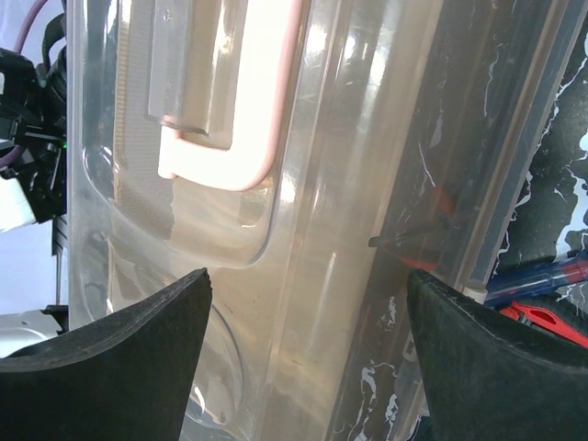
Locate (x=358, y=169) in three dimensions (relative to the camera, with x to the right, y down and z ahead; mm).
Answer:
(20, -16, 125)

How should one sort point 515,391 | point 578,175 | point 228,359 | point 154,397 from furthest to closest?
1. point 578,175
2. point 228,359
3. point 154,397
4. point 515,391

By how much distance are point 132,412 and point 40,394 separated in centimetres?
3.2

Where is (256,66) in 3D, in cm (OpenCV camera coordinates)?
(-1.2, -5.1, 13.4)

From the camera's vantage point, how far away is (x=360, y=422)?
157mm

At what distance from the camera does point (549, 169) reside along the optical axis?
10.20 inches

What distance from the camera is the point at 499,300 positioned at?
28.0cm

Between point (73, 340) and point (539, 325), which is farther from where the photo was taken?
point (539, 325)

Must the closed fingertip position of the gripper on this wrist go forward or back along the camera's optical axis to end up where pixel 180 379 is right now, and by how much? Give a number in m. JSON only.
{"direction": "back", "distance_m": 0.034}

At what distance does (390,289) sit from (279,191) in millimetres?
53

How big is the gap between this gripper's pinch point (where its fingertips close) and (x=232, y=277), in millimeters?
29

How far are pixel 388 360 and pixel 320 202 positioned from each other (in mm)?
69

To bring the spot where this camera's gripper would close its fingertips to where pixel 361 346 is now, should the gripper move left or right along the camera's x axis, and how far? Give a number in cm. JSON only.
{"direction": "right", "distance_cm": 2.5}

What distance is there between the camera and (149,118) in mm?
181

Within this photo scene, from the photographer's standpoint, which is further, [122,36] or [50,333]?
[50,333]

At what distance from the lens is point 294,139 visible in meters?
0.135

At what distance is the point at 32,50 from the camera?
0.609 m

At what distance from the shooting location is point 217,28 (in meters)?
0.155

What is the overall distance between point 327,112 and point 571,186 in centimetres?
21.5

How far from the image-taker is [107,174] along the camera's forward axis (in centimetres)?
20.5

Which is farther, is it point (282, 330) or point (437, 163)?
point (282, 330)

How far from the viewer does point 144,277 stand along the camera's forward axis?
0.662 feet

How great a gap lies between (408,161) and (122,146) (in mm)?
140

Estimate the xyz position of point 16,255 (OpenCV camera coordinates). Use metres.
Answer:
(-0.508, 0.065, 0.750)

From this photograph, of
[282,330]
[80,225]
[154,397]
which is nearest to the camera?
[154,397]

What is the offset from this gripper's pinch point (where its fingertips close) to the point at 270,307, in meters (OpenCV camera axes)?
(-0.008, 0.014, 0.004)

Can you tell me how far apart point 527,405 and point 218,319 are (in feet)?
0.433
